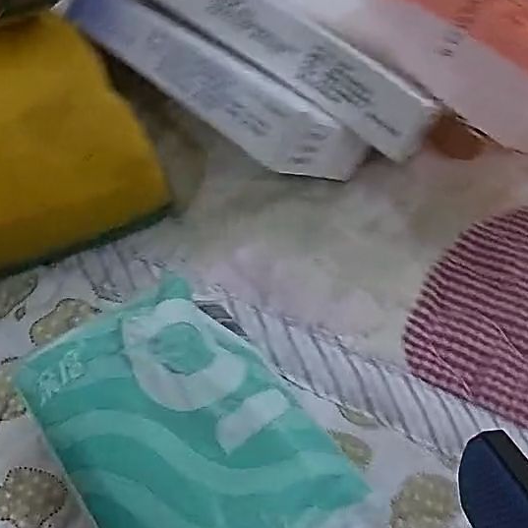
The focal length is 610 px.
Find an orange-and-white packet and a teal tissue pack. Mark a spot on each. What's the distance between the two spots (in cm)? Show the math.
Orange-and-white packet: pixel (497, 52), depth ≈ 14.6 cm
Teal tissue pack: pixel (201, 454), depth ≈ 11.1 cm
Offset in the image plane ≈ 12.4 cm
Depth offset = 14.6 - 11.1 = 3.5 cm
Straight-line distance = √(offset in the image plane² + depth offset²) = √(12.4² + 3.5²) = 12.9 cm
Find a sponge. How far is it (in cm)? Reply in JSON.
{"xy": [32, 149], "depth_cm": 16.3}
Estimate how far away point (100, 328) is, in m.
0.127
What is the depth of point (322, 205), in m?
0.183
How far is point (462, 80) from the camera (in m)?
0.156
